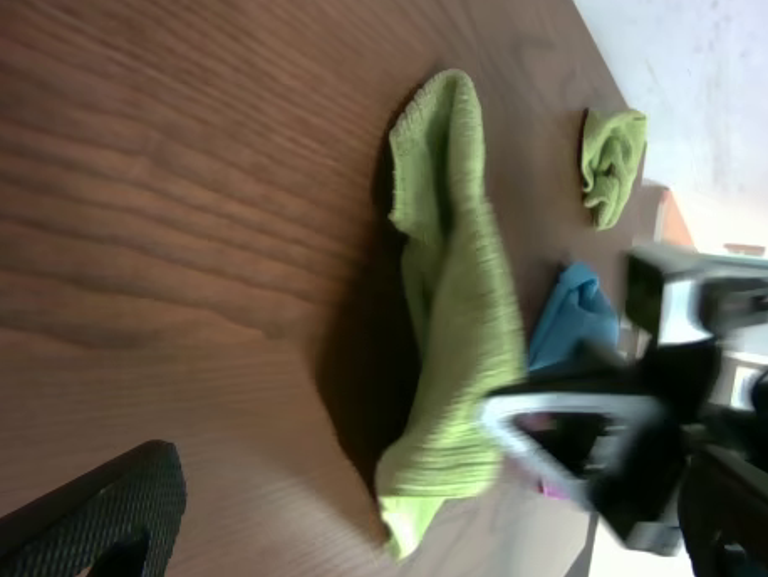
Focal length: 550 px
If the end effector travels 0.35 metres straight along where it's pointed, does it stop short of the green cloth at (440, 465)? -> no
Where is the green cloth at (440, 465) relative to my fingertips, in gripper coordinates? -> 0.008 metres to the right; 0.167 metres down; 0.169 metres forward
